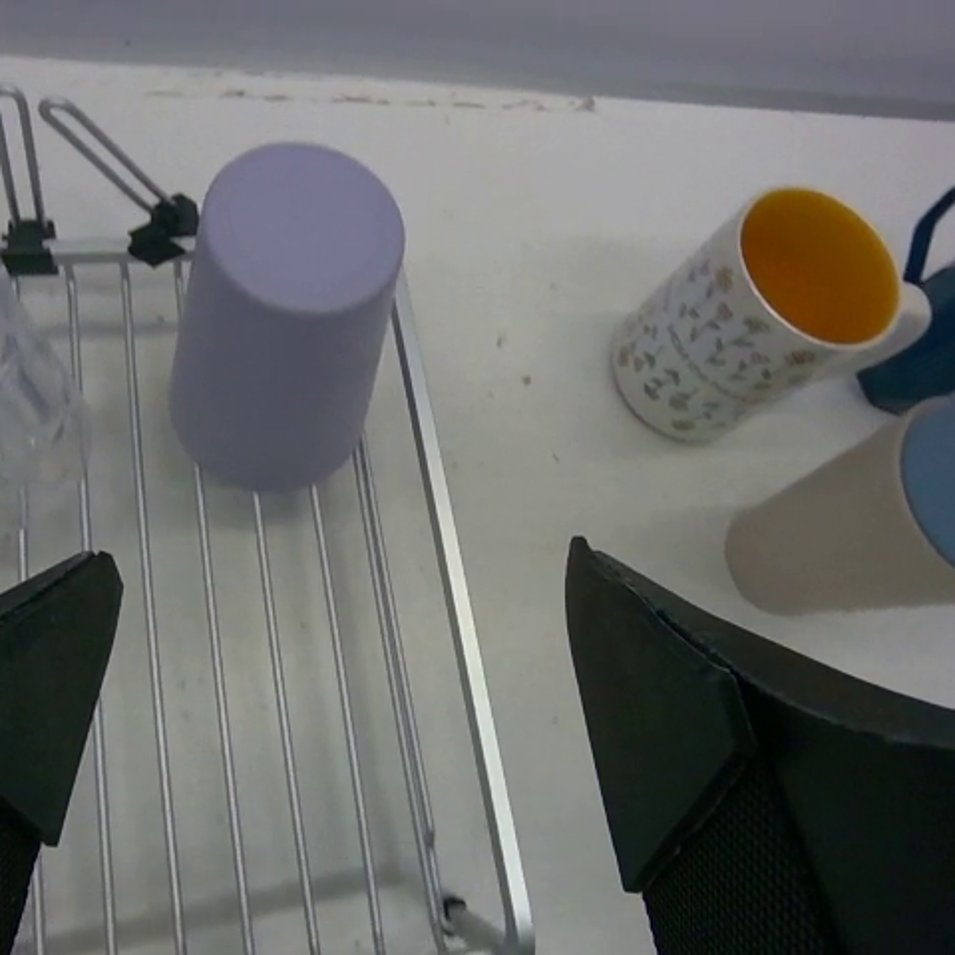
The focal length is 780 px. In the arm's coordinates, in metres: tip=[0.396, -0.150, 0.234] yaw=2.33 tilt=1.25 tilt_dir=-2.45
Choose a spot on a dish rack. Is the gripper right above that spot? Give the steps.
Dish rack: at (259, 796)
Spot straight below the gripper: (253, 727)
Offset right in the picture ≈ 0.004 m
Offset up in the picture ≈ -0.029 m
Picture right, in the arm's axes = (cos(yaw), sin(yaw)) = (cos(2.33), sin(2.33)) = (-0.688, 0.725)
Picture up, in the arm's axes = (-sin(yaw), cos(yaw)) = (-0.725, -0.688)
Move = offset right × picture right + offset up × picture up = 0.004 × (-0.688, 0.725) + (-0.029) × (-0.725, -0.688) = (0.018, 0.023) m
New position = tip + move = (0.396, -0.150) + (0.018, 0.023) = (0.414, -0.127) m
Length of the move = √(0.018² + 0.023²) = 0.029 m
Lined up (within 0.02 m)? 0.029 ≥ 0.02, so no
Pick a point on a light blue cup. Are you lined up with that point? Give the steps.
Light blue cup: at (950, 462)
Spot straight below the gripper: (253, 727)
Offset right in the picture ≈ 0.241 m
Offset up in the picture ≈ 0.084 m
Picture right, in the arm's axes = (cos(yaw), sin(yaw)) = (cos(2.33), sin(2.33)) = (-0.688, 0.725)
Picture up, in the arm's axes = (-sin(yaw), cos(yaw)) = (-0.725, -0.688)
Move = offset right × picture right + offset up × picture up = 0.241 × (-0.688, 0.725) + 0.084 × (-0.725, -0.688) = (-0.227, 0.117) m
New position = tip + move = (0.396, -0.150) + (-0.227, 0.117) = (0.169, -0.033) m
Length of the move = √((-0.227)² + 0.117²) = 0.255 m
Lined up (within 0.02 m)? 0.255 ≥ 0.02, so no
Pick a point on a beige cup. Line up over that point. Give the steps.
Beige cup: at (790, 299)
Spot straight below the gripper: (253, 727)
Offset right in the picture ≈ 0.255 m
Offset up in the picture ≈ 0.208 m
Picture right, in the arm's axes = (cos(yaw), sin(yaw)) = (cos(2.33), sin(2.33)) = (-0.688, 0.725)
Picture up, in the arm's axes = (-sin(yaw), cos(yaw)) = (-0.725, -0.688)
Move = offset right × picture right + offset up × picture up = 0.255 × (-0.688, 0.725) + 0.208 × (-0.725, -0.688) = (-0.326, 0.042) m
New position = tip + move = (0.396, -0.150) + (-0.326, 0.042) = (0.070, -0.108) m
Length of the move = √((-0.326)² + 0.042²) = 0.329 m
Already lined up (within 0.02 m)? 0.329 ≥ 0.02, so no
